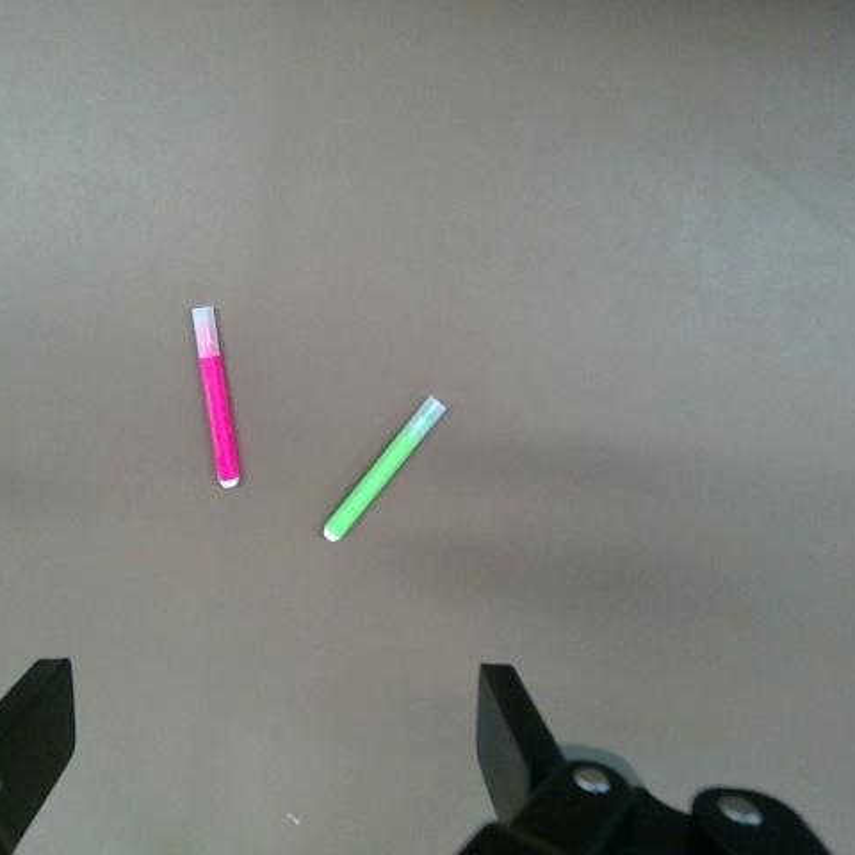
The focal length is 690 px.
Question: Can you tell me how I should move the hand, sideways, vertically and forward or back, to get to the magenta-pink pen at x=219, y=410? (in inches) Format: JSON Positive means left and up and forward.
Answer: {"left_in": 3, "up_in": 1, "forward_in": 14}

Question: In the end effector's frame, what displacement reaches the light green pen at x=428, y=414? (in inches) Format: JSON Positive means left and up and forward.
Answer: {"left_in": -3, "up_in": 1, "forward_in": 13}

